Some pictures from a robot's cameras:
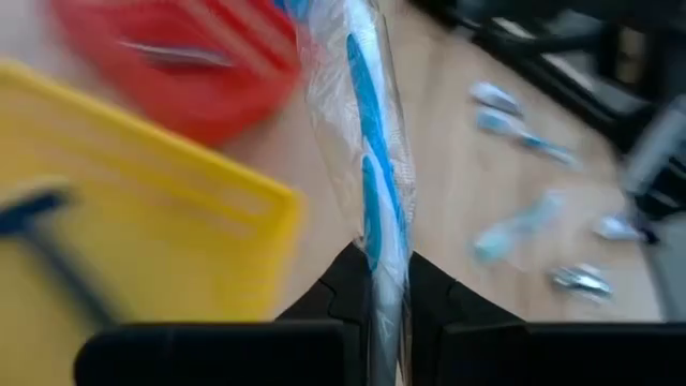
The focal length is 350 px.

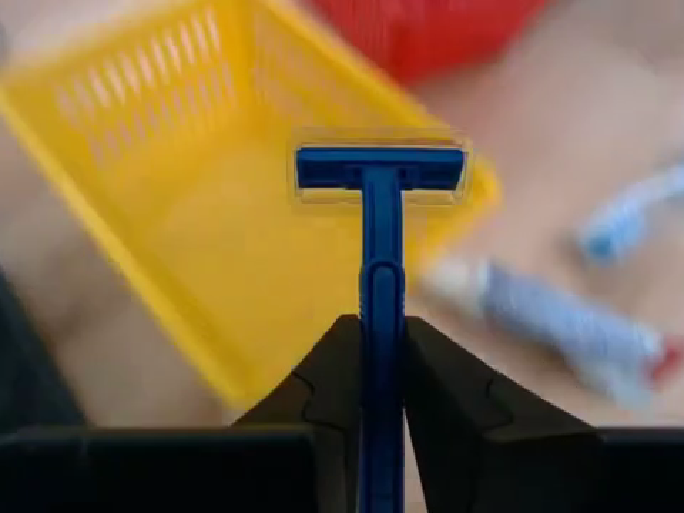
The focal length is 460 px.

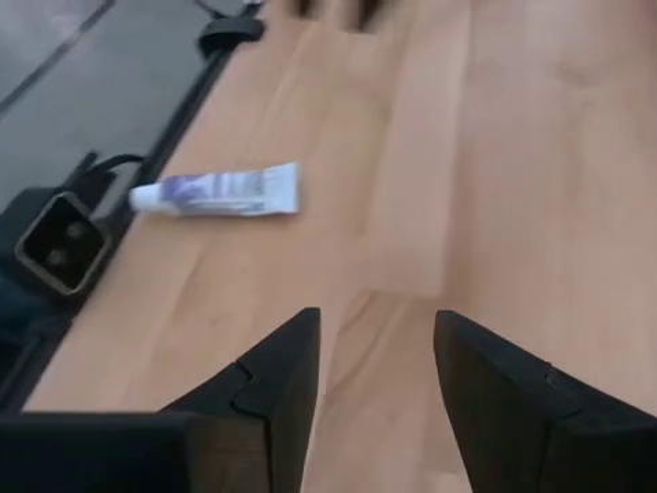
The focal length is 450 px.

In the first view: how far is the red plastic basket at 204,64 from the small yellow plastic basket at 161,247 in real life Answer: It comes to 5.7 inches.
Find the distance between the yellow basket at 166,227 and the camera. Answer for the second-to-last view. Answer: I'd say 8.0 inches.
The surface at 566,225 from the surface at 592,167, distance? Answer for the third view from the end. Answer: Approximately 6.5 inches.
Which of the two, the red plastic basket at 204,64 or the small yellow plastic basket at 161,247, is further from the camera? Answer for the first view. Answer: The red plastic basket is deeper.
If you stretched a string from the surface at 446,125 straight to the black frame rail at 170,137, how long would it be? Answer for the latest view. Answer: Somewhere around 7.9 inches.
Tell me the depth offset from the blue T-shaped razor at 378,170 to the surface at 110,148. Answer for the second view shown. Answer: The surface at 110,148 is 4.0 inches farther back.
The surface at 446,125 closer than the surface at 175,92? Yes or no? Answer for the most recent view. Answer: Yes.
